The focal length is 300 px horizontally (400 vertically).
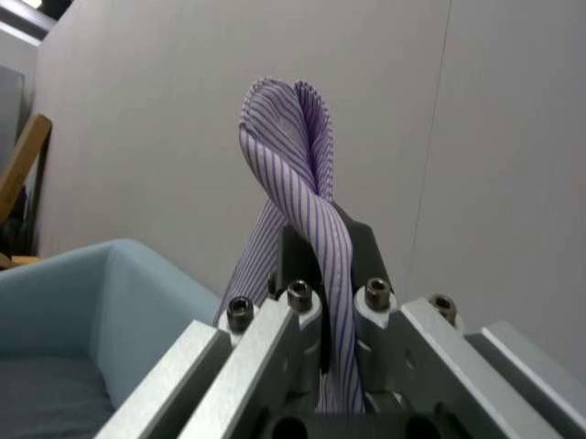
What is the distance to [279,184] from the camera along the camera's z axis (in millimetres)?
120

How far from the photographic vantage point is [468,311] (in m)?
0.412

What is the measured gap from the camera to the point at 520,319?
0.384 meters

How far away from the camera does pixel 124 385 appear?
1021mm
